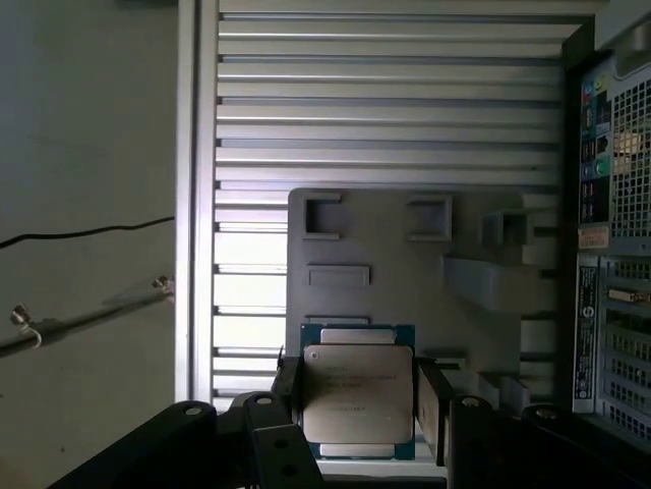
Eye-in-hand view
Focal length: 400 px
The camera sees the spot at (x=109, y=47) at a depth of 121.9 cm.
Along the optical axis, the spot at (x=123, y=257) is offset behind the spot at (x=433, y=266) by 85.7 cm.
Looking at the spot at (x=311, y=386) and the spot at (x=313, y=140), what sits nearer the lens is the spot at (x=311, y=386).
The distance from the camera to the spot at (x=598, y=124) comes out to 32.9 cm.
